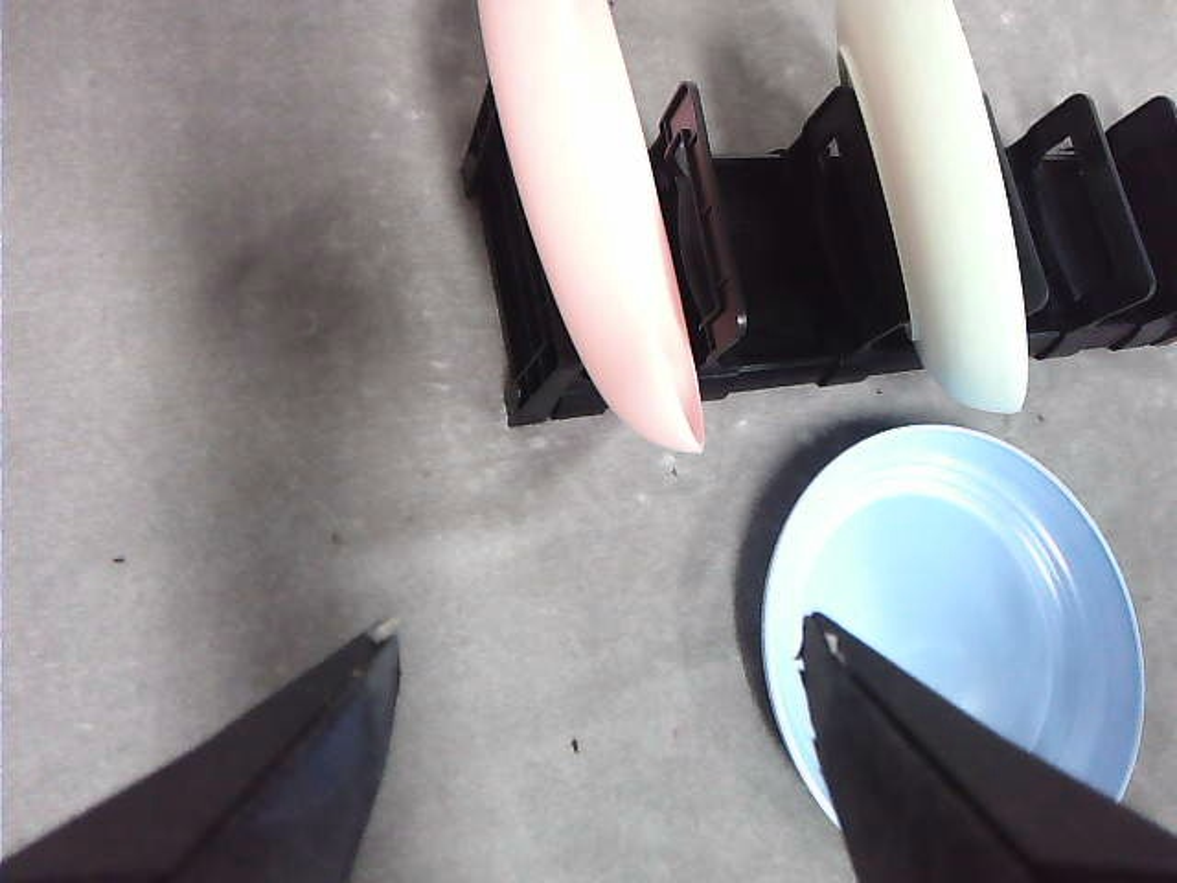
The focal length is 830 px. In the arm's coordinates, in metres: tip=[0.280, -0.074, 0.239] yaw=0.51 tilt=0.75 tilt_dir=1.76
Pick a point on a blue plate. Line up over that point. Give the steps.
Blue plate: pixel (933, 541)
Spot straight below the gripper: (445, 706)
Offset right in the image ≈ 0.226 m
Offset up in the image ≈ 0.079 m
Image right, in the arm's axes = (cos(yaw), sin(yaw)) = (cos(0.51), sin(0.51)) = (0.873, 0.488)
Image up, in the arm's axes = (-sin(yaw), cos(yaw)) = (-0.488, 0.873)
Move = offset right × image right + offset up × image up = 0.226 × (0.873, 0.488) + 0.079 × (-0.488, 0.873) = (0.159, 0.179) m
Goal = tip + move = (0.280, -0.074) + (0.159, 0.179) = (0.439, 0.105) m
Length of the move = √(0.159² + 0.179²) = 0.239 m
Lined up already (within 0.02 m)? 0.239 ≥ 0.02, so no
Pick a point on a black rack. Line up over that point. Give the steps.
Black rack: pixel (782, 243)
Spot straight below the gripper: (445, 706)
Offset right in the image ≈ 0.148 m
Offset up in the image ≈ 0.218 m
Image right, in the arm's axes = (cos(yaw), sin(yaw)) = (cos(0.51), sin(0.51)) = (0.873, 0.488)
Image up, in the arm's axes = (-sin(yaw), cos(yaw)) = (-0.488, 0.873)
Move = offset right × image right + offset up × image up = 0.148 × (0.873, 0.488) + 0.218 × (-0.488, 0.873) = (0.023, 0.263) m
Goal = tip + move = (0.280, -0.074) + (0.023, 0.263) = (0.303, 0.189) m
Length of the move = √(0.023² + 0.263²) = 0.264 m
Lined up already (within 0.02 m)? 0.264 ≥ 0.02, so no
